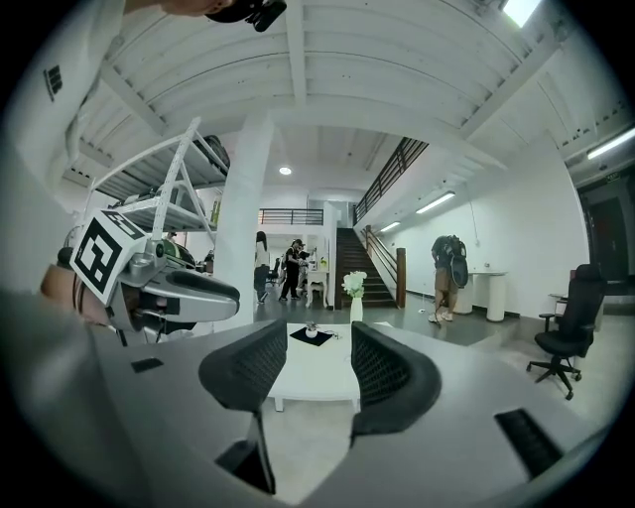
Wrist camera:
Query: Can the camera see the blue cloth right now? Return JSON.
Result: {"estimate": false}
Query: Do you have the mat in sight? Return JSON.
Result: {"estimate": true}
